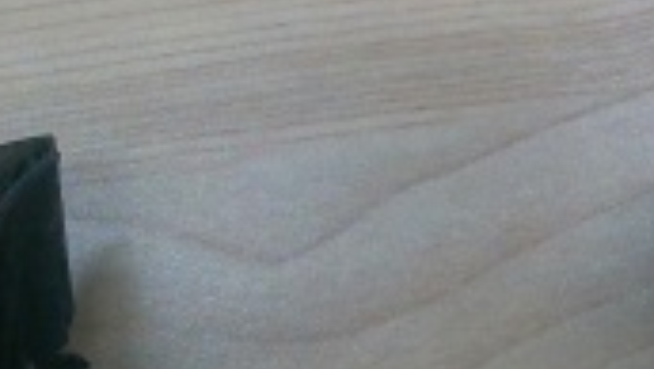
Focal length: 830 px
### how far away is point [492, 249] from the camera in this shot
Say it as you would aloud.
thirteen centimetres

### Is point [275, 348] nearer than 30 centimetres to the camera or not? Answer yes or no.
yes

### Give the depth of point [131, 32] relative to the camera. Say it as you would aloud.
fourteen centimetres

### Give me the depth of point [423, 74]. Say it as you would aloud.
fourteen centimetres

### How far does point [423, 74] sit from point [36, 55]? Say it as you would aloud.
six centimetres

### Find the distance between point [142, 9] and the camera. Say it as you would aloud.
fourteen centimetres

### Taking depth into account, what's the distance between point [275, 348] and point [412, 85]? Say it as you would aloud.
five centimetres

